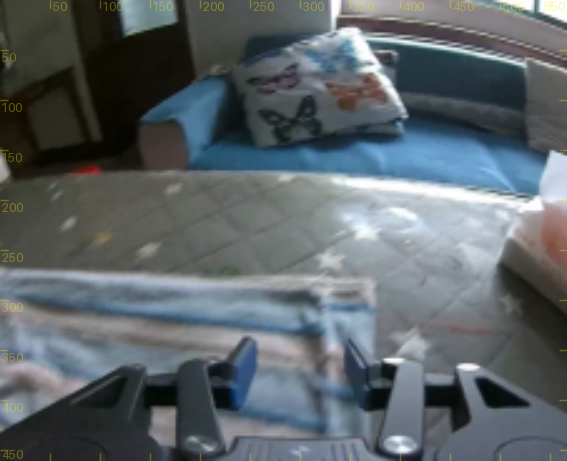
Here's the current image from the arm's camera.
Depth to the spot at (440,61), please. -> 1.283 metres
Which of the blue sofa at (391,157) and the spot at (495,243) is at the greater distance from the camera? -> The blue sofa at (391,157)
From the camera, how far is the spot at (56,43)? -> 1.686 metres
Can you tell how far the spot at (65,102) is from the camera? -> 1.954 metres
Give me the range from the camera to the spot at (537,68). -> 1.093 metres
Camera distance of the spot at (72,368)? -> 0.206 metres
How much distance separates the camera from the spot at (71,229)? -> 0.361 metres
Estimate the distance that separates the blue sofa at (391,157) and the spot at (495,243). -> 0.894 metres
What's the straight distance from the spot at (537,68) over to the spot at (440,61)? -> 0.480 metres
